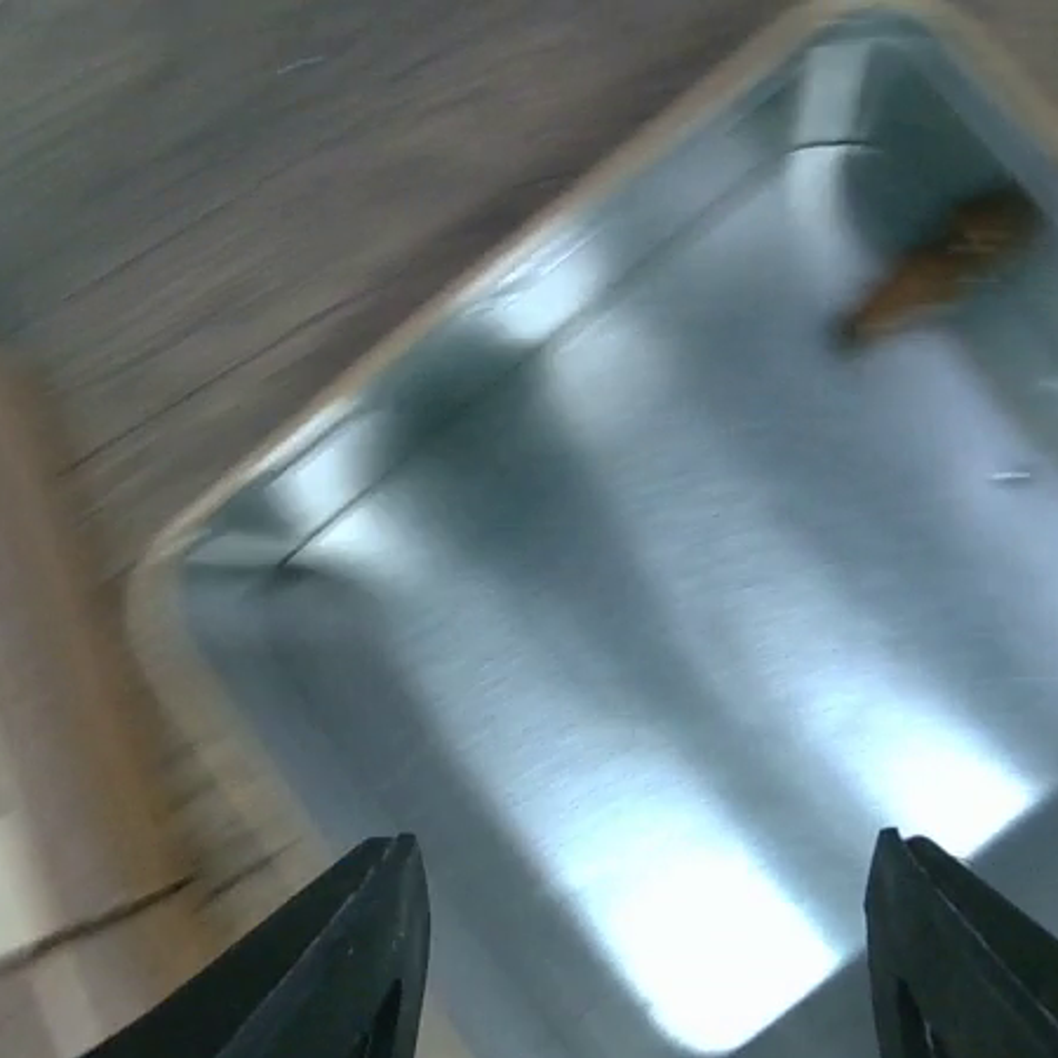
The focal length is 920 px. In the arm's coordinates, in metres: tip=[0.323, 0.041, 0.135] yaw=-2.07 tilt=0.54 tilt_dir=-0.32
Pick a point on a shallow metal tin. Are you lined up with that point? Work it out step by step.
Shallow metal tin: at (643, 598)
Where the gripper would land: (697, 763)
Gap right in the picture ≈ -0.013 m
Gap up in the picture ≈ 0.038 m
Picture right, in the arm's axes = (cos(yaw), sin(yaw)) = (cos(-2.07), sin(-2.07)) = (-0.479, -0.878)
Picture up, in the arm's axes = (-sin(yaw), cos(yaw)) = (0.878, -0.479)
Move = gap right × picture right + gap up × picture up = -0.013 × (-0.479, -0.878) + 0.038 × (0.878, -0.479) = (0.040, -0.007) m
Goal = tip + move = (0.323, 0.041) + (0.040, -0.007) = (0.363, 0.034) m
Distance to move = √(0.040² + (-0.007)²) = 0.041 m
Lined up (within 0.02 m)? 0.041 ≥ 0.02, so no
